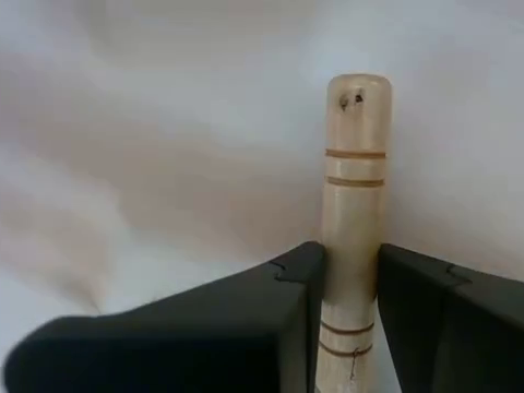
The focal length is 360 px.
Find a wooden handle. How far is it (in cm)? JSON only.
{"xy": [357, 92], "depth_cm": 8.9}
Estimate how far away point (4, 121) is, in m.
0.12
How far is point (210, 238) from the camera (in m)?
0.12
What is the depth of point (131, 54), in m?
0.12
